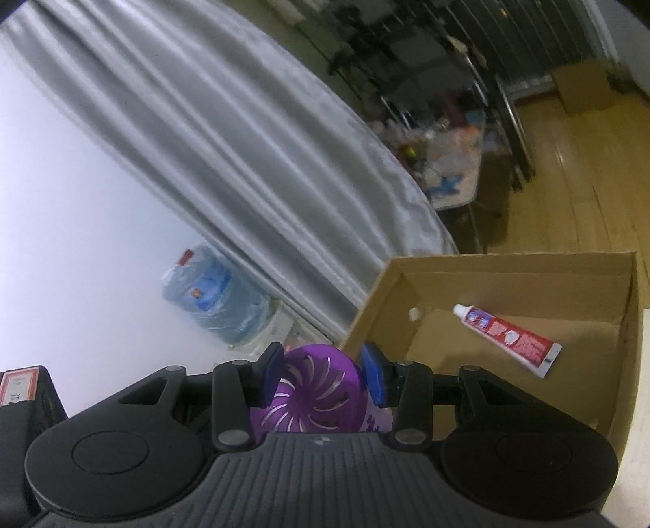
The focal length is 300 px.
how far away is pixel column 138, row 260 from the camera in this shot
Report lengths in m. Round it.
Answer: Approx. 0.90 m
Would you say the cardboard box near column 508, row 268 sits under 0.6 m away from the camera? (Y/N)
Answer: Y
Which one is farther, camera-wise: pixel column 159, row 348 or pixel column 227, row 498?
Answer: Pixel column 159, row 348
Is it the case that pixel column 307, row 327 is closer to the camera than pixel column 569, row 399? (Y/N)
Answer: N
